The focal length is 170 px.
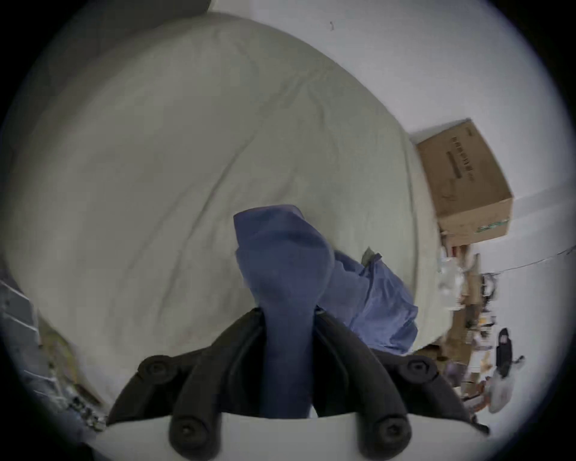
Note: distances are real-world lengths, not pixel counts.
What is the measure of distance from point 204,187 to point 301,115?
0.232 meters

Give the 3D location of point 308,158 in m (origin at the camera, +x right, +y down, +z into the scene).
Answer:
(0.034, -0.119, 0.263)

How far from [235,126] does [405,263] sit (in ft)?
1.452

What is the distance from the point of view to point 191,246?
0.168 metres

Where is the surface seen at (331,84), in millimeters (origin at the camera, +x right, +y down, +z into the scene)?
(131, -440, 376)

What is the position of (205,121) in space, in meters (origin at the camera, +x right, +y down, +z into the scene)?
(-0.119, -0.159, 0.194)

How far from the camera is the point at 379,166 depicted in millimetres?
364

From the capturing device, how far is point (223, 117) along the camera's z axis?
0.680ft

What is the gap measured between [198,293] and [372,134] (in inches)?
20.99

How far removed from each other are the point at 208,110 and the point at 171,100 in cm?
7.1

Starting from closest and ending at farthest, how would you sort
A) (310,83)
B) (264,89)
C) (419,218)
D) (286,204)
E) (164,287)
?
1. (164,287)
2. (286,204)
3. (264,89)
4. (310,83)
5. (419,218)

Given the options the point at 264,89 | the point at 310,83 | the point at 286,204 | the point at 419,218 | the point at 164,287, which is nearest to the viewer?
the point at 164,287

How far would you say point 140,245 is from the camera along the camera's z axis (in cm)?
14.1

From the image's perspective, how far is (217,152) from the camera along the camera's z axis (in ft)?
0.646

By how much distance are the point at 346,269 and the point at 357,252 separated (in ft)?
0.143

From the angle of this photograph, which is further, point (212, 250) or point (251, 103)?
point (251, 103)

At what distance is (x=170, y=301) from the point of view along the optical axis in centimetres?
14.7

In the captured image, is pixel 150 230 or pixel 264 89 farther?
pixel 264 89

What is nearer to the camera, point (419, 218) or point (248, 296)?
point (248, 296)

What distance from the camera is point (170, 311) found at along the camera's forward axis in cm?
14.4

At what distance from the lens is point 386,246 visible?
313mm

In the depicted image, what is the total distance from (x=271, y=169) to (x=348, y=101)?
15.48 inches

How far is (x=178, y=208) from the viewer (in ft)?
0.549
